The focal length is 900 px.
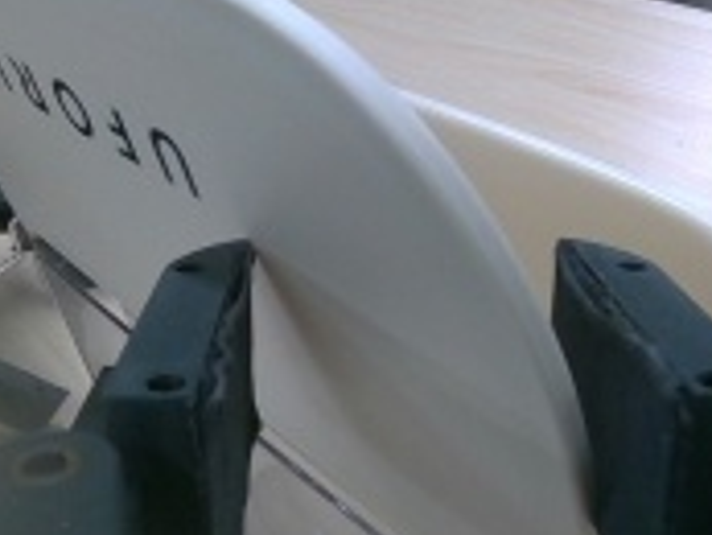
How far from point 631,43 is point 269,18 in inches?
18.96

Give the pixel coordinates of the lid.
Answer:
(240, 199)

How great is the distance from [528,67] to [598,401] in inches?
17.74

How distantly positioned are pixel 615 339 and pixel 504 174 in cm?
11.6

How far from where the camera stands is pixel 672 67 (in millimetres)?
491

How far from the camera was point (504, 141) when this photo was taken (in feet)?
0.638

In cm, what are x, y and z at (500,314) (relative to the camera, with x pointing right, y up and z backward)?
(1.3, -0.4, -8.3)

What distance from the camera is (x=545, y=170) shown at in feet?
0.617

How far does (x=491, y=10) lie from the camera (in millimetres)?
586

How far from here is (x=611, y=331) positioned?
0.086 metres

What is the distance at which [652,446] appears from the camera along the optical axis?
0.256 feet

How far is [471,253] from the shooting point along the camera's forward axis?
81 millimetres

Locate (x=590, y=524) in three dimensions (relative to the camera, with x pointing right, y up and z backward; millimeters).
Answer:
(24, -26, -92)

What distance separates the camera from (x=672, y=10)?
54.7cm
